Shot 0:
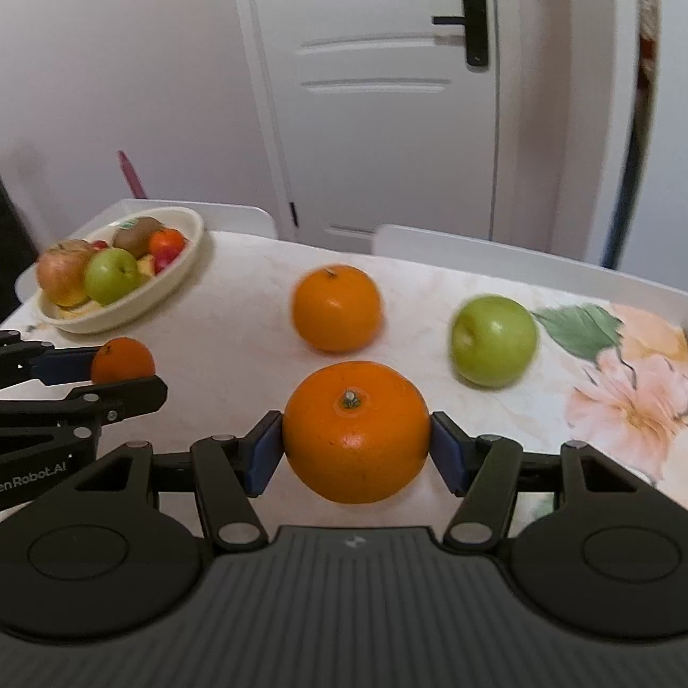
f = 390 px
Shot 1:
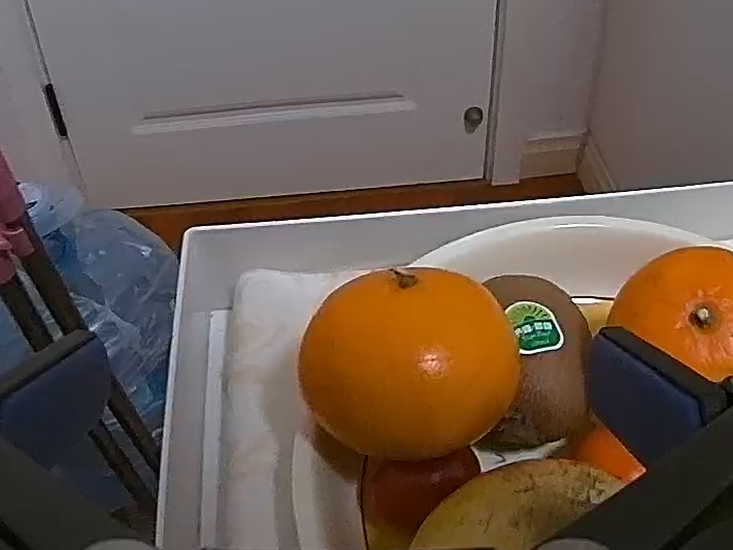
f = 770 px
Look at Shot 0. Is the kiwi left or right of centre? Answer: Left.
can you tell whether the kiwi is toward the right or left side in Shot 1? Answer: Right.
